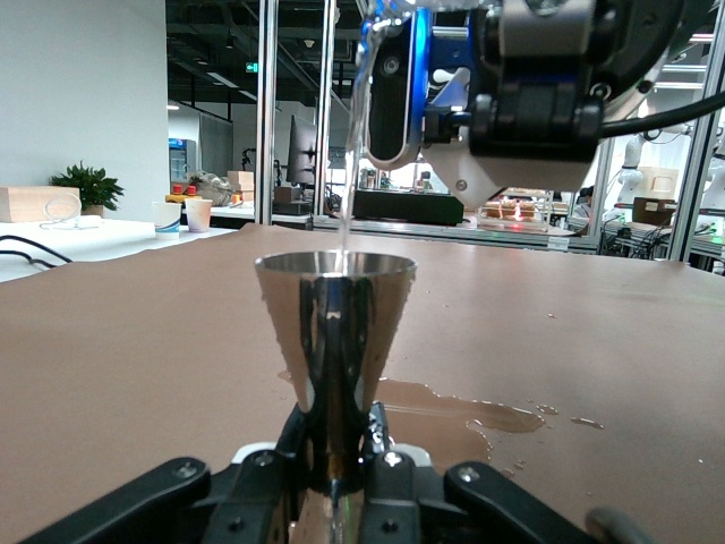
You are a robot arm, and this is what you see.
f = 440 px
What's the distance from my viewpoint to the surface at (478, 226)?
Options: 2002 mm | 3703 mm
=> 2002 mm
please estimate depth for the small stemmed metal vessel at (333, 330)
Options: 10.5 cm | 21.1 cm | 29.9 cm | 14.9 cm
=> 10.5 cm
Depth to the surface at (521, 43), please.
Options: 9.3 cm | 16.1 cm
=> 16.1 cm
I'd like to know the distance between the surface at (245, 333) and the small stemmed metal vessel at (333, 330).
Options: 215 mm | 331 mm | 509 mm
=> 331 mm
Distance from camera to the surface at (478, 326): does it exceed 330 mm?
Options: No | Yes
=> Yes
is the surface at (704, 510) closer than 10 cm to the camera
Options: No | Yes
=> No
